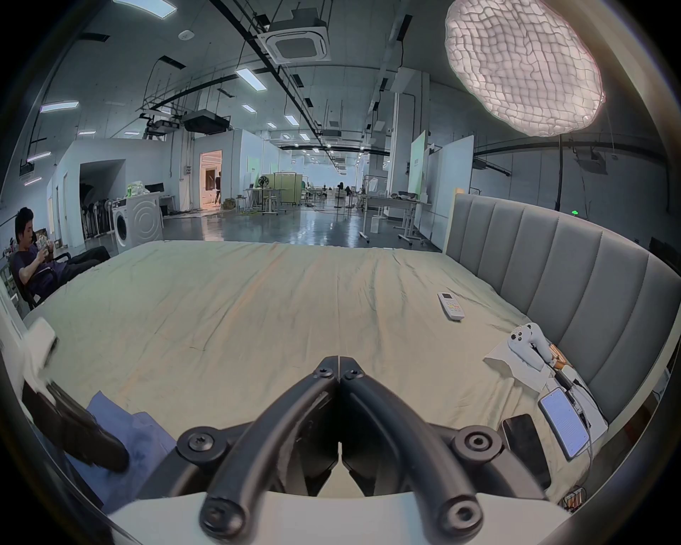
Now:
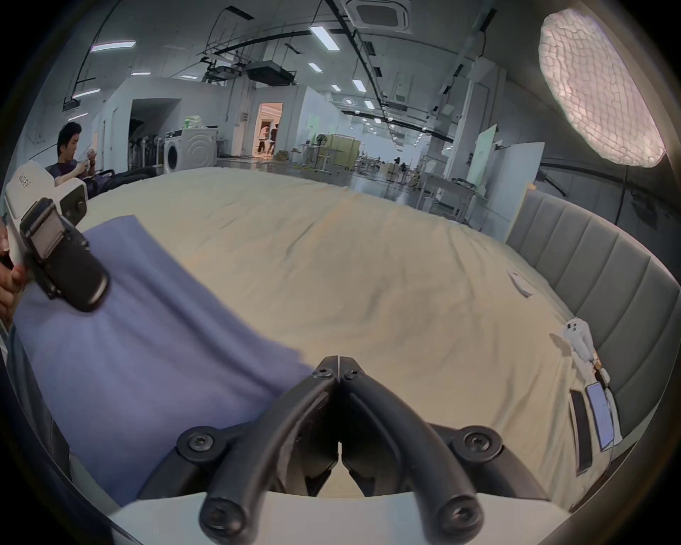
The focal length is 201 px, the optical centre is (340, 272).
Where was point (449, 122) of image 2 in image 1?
[384, 136]
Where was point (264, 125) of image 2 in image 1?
[208, 174]
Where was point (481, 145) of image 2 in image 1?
[415, 153]
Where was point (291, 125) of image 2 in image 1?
[232, 171]
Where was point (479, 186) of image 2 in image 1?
[420, 193]
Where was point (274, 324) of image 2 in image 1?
[194, 418]
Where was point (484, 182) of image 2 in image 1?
[424, 188]
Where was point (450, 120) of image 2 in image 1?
[384, 134]
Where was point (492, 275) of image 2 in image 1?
[414, 310]
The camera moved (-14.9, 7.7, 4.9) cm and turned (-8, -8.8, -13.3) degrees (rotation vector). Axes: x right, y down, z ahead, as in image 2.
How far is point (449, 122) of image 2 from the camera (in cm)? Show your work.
Same point in image 1: (384, 136)
Lens distortion: too large to triangulate
Depth by eye ≈ 500.0 cm
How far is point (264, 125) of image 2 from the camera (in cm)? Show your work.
Same point in image 1: (208, 174)
Lens distortion: too large to triangulate
Depth by eye ≈ 576.8 cm
